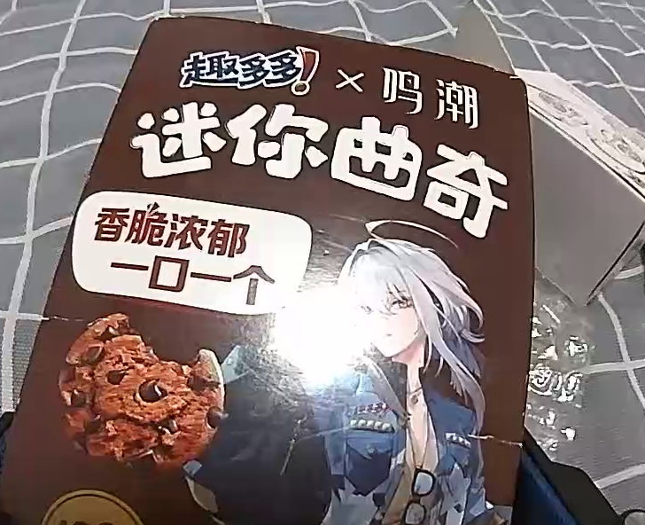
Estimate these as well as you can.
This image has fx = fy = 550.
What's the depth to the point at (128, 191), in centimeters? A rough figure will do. Estimated at 9 cm.
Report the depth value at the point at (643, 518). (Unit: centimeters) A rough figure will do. Around 7 cm.
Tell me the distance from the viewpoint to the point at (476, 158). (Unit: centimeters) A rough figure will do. It's 10 cm away.
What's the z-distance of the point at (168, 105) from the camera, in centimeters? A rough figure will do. That's 10 cm.
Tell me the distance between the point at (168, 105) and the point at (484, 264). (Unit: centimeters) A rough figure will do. About 7 cm, straight-line.
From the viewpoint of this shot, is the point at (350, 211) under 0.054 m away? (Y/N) N
